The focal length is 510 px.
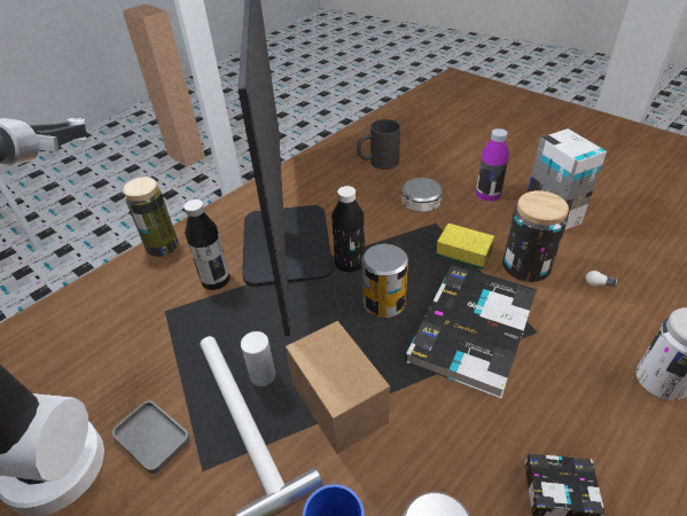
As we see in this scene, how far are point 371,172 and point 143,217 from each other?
20.48 inches

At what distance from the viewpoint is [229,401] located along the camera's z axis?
0.740 meters

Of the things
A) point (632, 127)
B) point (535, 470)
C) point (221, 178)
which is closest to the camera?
point (535, 470)

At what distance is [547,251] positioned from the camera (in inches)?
34.12

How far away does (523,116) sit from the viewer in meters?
1.368

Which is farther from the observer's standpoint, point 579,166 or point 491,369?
point 579,166

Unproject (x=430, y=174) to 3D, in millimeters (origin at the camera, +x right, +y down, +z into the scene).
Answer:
(201, -192, 1185)

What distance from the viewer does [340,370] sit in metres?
0.686

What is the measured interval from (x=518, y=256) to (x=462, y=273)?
0.100m

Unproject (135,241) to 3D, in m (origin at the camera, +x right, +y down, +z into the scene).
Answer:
(-0.924, -0.074, 2.275)

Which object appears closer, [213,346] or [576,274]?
[213,346]

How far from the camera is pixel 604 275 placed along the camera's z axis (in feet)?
2.937

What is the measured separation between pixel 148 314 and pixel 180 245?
0.601 ft

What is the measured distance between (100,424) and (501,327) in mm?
628

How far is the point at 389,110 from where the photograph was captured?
1424mm

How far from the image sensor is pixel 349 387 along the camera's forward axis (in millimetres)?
667

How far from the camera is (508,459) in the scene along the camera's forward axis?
68.6 centimetres
